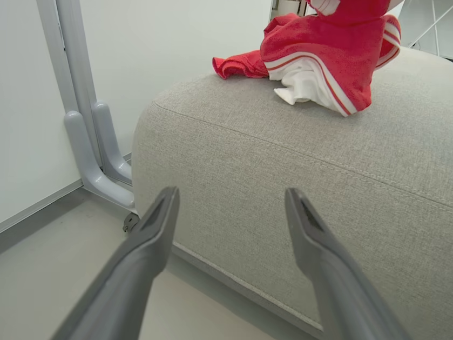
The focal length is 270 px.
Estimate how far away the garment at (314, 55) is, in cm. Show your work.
Real size: about 15.8 cm
Opposite edges: (260, 55), (396, 55)
Size in the image = 396 - 260 = 136 px
Distance = focal length * real size / size in the image = 270 * 15.8 / 136 = 31.4 cm
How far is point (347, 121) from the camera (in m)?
0.305
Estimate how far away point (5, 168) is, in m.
0.464
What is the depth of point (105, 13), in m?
0.529
